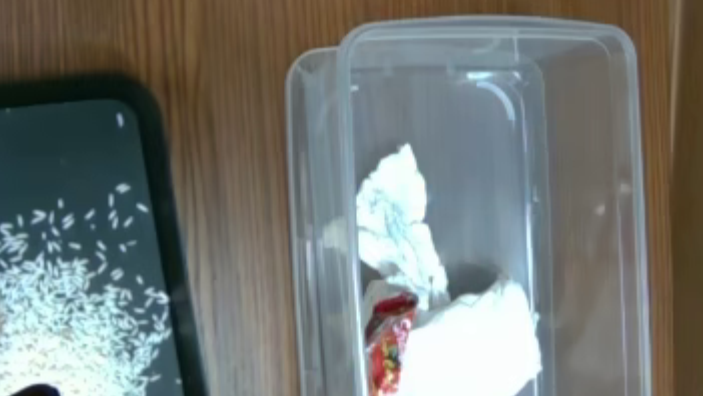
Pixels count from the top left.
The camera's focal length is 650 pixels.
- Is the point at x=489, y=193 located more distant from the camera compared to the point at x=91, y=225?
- yes
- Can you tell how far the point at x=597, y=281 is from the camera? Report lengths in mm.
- 421 mm
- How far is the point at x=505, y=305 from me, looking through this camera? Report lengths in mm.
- 423 mm
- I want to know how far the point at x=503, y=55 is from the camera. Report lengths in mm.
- 422 mm
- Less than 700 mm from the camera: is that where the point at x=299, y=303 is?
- yes
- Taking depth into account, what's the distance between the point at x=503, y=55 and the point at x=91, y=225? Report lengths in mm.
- 273 mm
